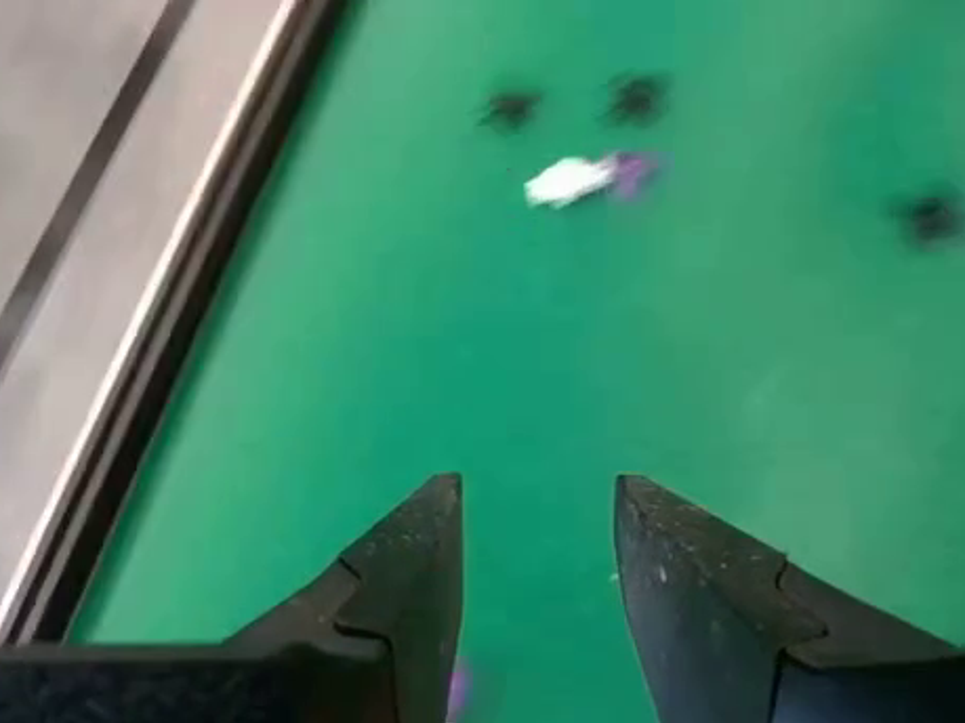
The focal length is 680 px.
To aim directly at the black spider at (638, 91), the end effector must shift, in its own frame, up.
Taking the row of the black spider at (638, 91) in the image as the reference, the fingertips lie below it.
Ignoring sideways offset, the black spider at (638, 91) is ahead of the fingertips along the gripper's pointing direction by 0.27 m.
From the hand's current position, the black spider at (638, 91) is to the right.
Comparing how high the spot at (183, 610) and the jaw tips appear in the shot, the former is lower.
